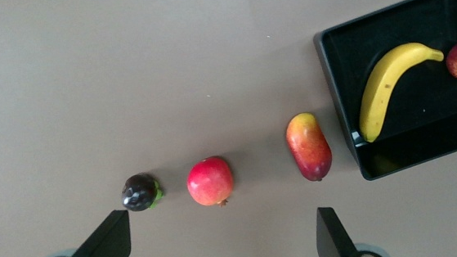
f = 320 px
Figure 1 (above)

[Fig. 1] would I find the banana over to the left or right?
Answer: right
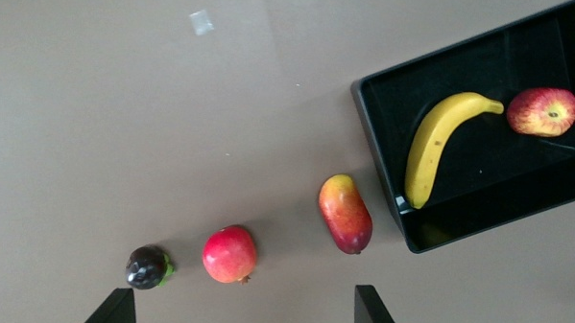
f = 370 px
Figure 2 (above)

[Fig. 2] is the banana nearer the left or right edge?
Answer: right
